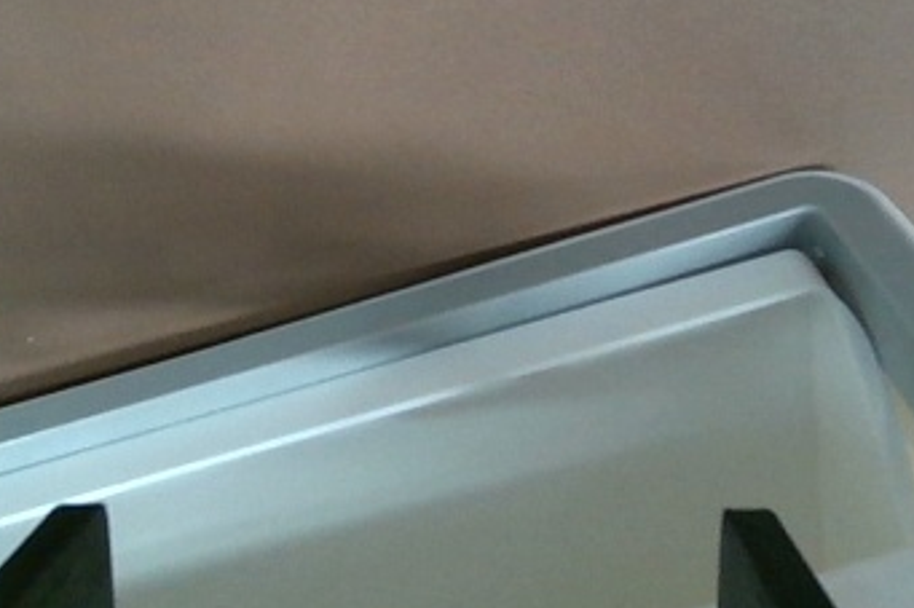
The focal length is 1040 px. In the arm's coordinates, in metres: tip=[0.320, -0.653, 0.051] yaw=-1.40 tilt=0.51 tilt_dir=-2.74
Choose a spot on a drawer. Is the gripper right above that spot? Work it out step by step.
Drawer: pixel (499, 429)
Where the gripper would land: (417, 564)
Offset right in the picture ≈ 0.018 m
Offset up in the picture ≈ -0.011 m, ignoring height (the point only appears above the landing spot because of the viewpoint)
Picture right, in the arm's axes = (cos(yaw), sin(yaw)) = (cos(-1.40), sin(-1.40)) = (0.170, -0.985)
Picture up, in the arm's axes = (-sin(yaw), cos(yaw)) = (0.985, 0.170)
Move = offset right · picture right + offset up · picture up = 0.018 · (0.170, -0.985) + (-0.011) · (0.985, 0.170) = (-0.008, -0.020) m
New position = tip + move = (0.320, -0.653) + (-0.008, -0.020) = (0.312, -0.673) m
Distance to move = √((-0.008)² + (-0.020)²) = 0.022 m
Lined up (within 0.02 m)? 0.022 ≥ 0.02, so no
